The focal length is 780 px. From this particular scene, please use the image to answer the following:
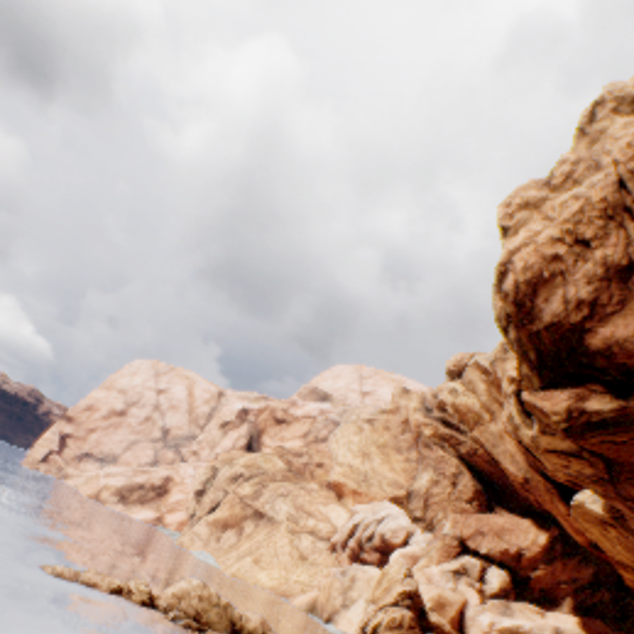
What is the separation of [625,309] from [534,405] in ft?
20.5

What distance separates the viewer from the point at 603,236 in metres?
40.5

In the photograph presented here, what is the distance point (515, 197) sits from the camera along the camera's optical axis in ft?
157

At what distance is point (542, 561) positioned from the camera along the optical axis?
74.1 metres

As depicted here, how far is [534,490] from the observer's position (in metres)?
74.1

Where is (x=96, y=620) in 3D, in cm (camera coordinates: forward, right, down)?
(3737, -1141, 1576)

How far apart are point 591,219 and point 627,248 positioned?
8.31 ft

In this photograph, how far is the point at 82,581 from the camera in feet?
148

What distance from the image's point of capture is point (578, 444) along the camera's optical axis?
40.4 metres

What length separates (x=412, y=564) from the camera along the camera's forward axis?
74.2 m

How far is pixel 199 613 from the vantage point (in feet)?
154

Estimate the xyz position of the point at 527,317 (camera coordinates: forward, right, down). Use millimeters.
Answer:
(42159, 10194, 499)

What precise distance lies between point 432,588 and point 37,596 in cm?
4023

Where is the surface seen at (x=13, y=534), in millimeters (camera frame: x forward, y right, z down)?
(53367, -22421, 16038)

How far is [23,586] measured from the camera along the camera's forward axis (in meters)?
38.5
